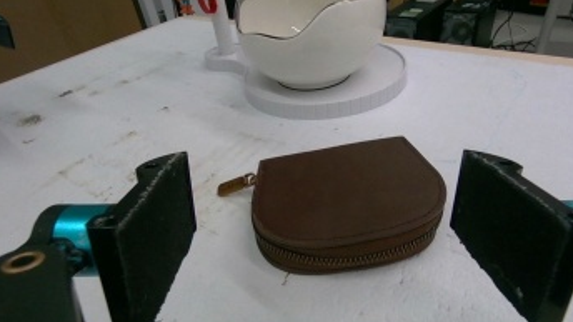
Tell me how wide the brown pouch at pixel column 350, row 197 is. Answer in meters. 0.103
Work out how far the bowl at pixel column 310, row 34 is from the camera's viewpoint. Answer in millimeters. 277
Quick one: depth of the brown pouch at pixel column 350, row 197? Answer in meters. 0.196
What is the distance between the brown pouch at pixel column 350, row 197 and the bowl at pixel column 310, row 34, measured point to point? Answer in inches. 5.9
